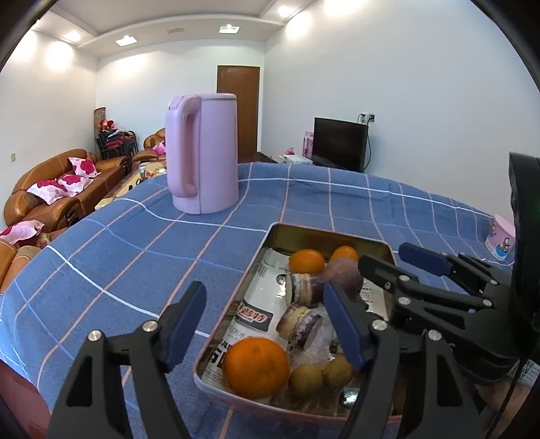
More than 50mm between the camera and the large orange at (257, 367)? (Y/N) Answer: Y
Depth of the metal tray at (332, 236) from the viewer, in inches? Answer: About 9.3in
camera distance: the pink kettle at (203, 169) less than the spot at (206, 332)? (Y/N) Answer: N
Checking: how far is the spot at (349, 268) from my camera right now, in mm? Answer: About 176mm
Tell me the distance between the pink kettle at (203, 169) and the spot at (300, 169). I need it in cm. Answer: About 21.6cm
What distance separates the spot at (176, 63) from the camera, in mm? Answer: About 2728mm
